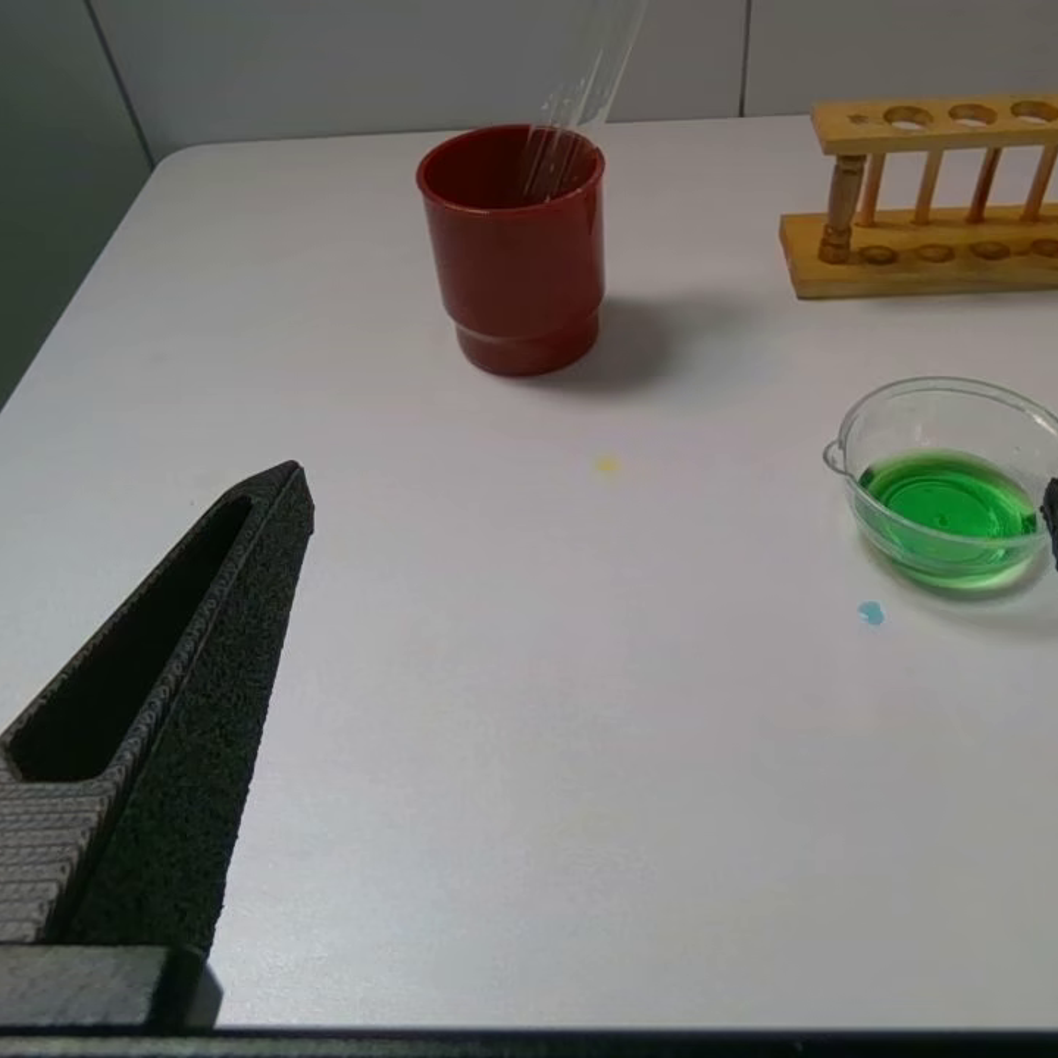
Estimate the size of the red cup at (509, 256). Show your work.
True span ≈ 11.4 cm
Edges: (509, 125), (509, 373)
Span in pixels = 373 - 125 = 248 px
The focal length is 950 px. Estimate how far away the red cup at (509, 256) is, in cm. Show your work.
Distance = focal length · true span / span in pixels = 950 · 11.4 / 248 = 43.7 cm
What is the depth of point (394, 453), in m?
0.418
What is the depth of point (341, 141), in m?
0.621
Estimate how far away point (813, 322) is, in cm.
47.2
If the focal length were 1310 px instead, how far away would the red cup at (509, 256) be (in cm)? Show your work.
Distance = focal length · true span / span in pixels = 1310 · 11.4 / 248 = 60.2 cm
